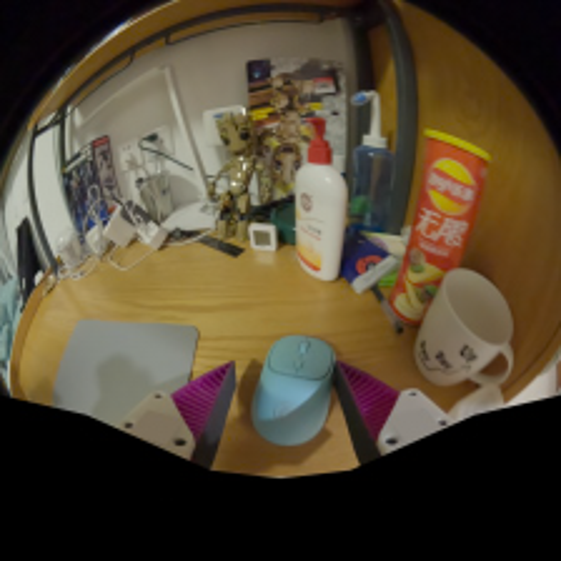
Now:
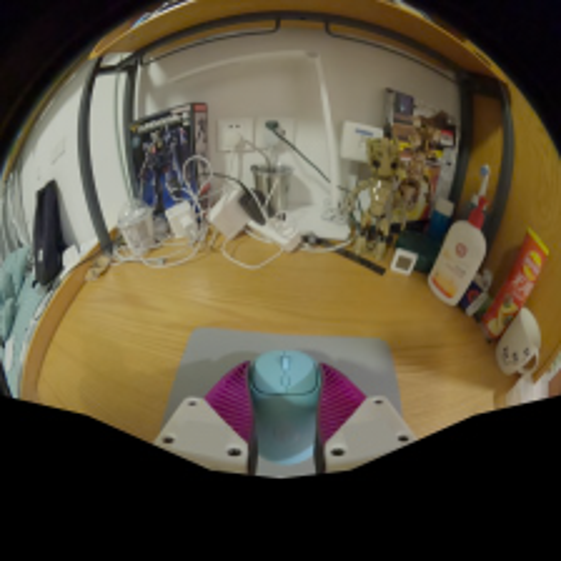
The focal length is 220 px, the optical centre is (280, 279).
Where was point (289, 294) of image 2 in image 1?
[138, 287]
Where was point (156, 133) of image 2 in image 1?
[75, 171]
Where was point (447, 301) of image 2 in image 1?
[317, 276]
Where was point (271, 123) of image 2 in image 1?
[148, 137]
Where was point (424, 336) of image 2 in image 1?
[255, 323]
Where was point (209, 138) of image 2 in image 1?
[113, 163]
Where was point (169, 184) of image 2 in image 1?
[88, 209]
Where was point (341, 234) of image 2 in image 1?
[210, 222]
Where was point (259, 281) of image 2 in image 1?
[124, 280]
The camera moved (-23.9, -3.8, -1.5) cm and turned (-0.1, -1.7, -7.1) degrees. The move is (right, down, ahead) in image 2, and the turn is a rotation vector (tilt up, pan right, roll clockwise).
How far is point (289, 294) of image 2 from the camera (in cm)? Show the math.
Match in image 1: (138, 287)
Lens distortion: too large to triangulate
Depth by eye ≈ 32.9 cm
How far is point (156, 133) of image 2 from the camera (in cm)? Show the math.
Match in image 1: (75, 171)
Lens distortion: too large to triangulate
Depth by eye ≈ 34.9 cm
